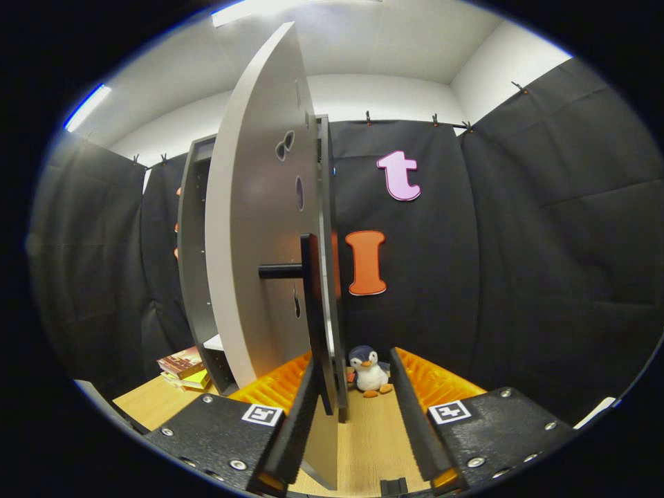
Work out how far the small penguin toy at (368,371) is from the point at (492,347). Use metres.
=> 0.547 metres.
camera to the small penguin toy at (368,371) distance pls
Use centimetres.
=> 59.0 centimetres.
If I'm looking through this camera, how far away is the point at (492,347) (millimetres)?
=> 664 millimetres.
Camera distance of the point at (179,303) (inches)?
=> 34.6 inches.
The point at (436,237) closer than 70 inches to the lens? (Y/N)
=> Y.
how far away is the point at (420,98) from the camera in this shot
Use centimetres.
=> 102.6 centimetres.
